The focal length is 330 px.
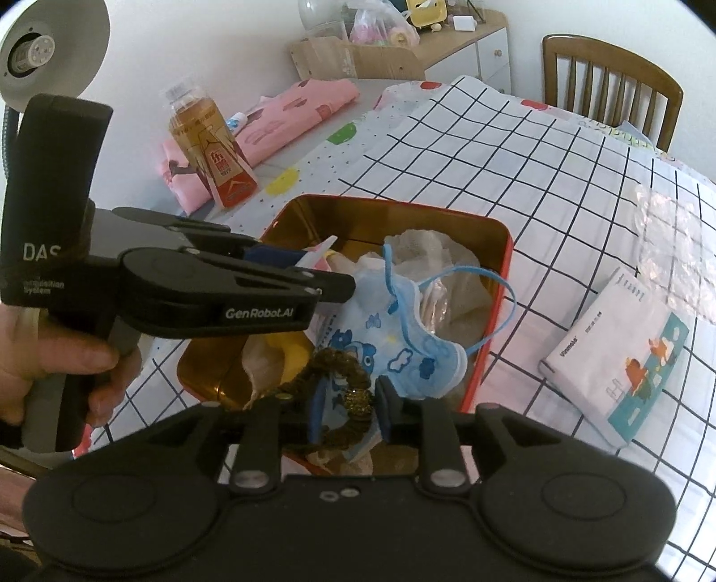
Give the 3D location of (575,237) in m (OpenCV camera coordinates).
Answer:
(0.204, -0.061, 0.249)

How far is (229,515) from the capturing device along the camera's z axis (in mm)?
46

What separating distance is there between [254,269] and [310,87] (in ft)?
1.83

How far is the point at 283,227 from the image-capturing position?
0.897ft

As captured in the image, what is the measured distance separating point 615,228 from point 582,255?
60mm

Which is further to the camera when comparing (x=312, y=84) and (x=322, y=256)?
(x=312, y=84)

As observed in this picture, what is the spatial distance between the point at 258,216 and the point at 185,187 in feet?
0.58

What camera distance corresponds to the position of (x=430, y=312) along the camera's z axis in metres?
0.19

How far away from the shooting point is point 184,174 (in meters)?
0.47

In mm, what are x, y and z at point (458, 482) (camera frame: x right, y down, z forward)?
(20, 34, 55)

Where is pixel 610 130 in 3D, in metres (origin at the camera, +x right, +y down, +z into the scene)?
(0.368, -0.248, 0.316)

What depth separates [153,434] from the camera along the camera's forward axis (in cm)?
6.7

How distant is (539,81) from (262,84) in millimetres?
878

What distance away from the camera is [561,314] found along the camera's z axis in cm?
21.9

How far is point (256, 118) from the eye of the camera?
57.6cm

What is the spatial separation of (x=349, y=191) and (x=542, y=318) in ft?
0.80

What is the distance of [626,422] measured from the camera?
144 mm

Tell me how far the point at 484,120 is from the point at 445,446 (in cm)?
44.8

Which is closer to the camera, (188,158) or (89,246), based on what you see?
(89,246)

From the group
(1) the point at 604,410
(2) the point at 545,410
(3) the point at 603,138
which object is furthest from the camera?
(3) the point at 603,138

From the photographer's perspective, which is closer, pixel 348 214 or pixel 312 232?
pixel 348 214

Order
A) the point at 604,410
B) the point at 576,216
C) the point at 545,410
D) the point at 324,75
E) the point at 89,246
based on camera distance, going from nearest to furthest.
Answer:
1. the point at 89,246
2. the point at 604,410
3. the point at 545,410
4. the point at 576,216
5. the point at 324,75

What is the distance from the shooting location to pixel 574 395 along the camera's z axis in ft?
0.57
